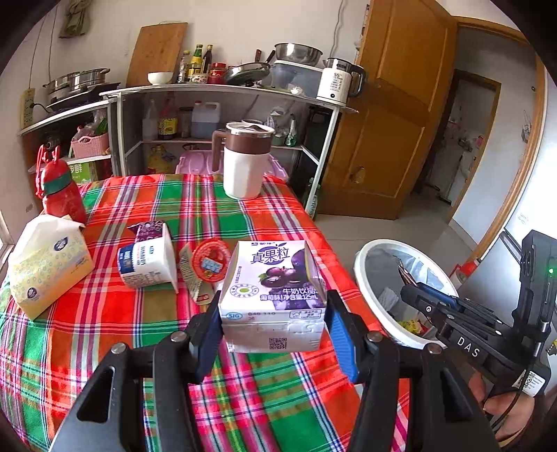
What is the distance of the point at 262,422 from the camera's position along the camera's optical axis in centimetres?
13.5

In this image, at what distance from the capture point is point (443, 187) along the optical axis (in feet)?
8.579

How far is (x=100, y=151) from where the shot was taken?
26.08 inches

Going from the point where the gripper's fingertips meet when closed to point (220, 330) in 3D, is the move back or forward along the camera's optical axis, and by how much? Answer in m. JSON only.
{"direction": "back", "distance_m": 0.033}

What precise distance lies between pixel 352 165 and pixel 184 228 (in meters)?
1.172

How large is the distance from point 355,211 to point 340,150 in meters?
0.483

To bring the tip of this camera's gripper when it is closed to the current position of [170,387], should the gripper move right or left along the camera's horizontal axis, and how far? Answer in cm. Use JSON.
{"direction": "left", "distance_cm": 3.2}

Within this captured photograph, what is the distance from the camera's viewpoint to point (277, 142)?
116.0 cm

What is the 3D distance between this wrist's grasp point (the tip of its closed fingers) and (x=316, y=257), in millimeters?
192

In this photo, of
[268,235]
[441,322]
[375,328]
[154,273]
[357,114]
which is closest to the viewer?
[441,322]

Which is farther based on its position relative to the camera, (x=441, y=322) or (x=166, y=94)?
(x=166, y=94)

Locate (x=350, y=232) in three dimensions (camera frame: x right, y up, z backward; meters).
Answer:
(0.483, 0.042, -1.320)

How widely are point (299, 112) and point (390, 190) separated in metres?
0.849

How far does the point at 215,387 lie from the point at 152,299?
0.390 ft

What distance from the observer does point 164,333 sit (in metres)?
0.181

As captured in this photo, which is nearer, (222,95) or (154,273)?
(154,273)

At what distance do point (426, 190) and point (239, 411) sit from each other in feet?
10.859

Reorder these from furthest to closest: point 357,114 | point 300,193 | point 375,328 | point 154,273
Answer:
point 300,193, point 357,114, point 375,328, point 154,273

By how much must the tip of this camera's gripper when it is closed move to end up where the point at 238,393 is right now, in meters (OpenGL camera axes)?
(-0.032, -0.103, -0.023)

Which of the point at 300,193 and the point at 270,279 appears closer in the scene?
the point at 270,279

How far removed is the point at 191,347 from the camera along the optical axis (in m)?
0.070

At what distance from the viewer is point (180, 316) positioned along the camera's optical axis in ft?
0.658

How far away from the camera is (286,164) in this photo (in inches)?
55.57

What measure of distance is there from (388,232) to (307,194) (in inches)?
27.74

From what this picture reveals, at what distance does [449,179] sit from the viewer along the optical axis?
8.381ft

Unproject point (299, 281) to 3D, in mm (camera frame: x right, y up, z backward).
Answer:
(13, -22, -112)

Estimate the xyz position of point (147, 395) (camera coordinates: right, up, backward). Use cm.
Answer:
(-11.5, -14.1, -12.8)
